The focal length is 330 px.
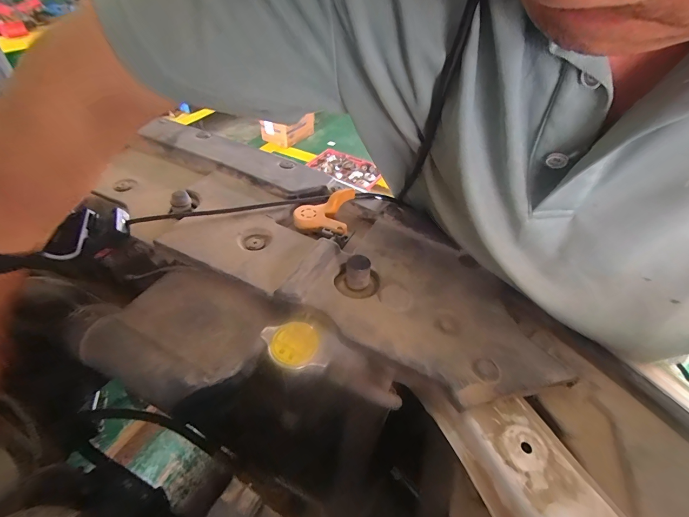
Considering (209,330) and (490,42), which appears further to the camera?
(209,330)

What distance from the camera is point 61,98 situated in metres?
0.22

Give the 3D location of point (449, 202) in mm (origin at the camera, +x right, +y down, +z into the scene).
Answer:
(94, -50, 296)

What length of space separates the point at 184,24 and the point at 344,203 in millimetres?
241

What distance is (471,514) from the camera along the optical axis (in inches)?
10.15

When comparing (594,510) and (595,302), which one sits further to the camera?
(595,302)

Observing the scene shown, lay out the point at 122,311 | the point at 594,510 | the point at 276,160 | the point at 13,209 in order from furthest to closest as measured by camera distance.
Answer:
the point at 276,160, the point at 122,311, the point at 13,209, the point at 594,510

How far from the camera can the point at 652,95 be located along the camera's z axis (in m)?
0.15

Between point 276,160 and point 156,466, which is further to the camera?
point 156,466

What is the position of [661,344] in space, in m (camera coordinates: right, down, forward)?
(0.252, 0.069, 0.263)

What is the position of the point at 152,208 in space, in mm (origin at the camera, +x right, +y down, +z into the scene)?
(-228, -60, 394)

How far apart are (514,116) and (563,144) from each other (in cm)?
3.2

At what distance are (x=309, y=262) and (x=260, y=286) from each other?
5.2 cm

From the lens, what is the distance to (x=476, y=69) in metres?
0.19

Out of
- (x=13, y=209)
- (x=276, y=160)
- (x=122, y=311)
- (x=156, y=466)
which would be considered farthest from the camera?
(x=156, y=466)

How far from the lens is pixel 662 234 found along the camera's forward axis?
20.3 centimetres

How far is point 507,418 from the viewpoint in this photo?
0.26 meters

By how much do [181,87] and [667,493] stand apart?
0.44 m

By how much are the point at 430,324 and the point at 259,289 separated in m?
0.16

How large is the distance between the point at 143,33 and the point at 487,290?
34.8 cm

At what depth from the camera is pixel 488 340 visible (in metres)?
0.29

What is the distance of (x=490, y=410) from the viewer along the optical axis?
0.26 m

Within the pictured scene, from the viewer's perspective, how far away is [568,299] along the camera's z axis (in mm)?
272
